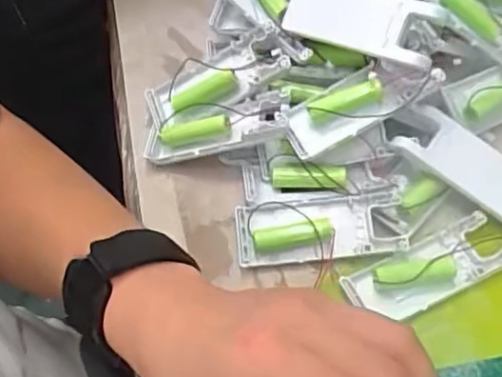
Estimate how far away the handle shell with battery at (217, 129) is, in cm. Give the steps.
Edges: (145, 149), (288, 113)
Actual span ≈ 9.9 cm
Span in pixels = sqrt((288 - 145)^2 + (149 - 113)^2) = 147 px
Focal length ≈ 610 px
Distance = focal length * actual span / span in pixels = 610 * 9.9 / 147 = 41.1 cm
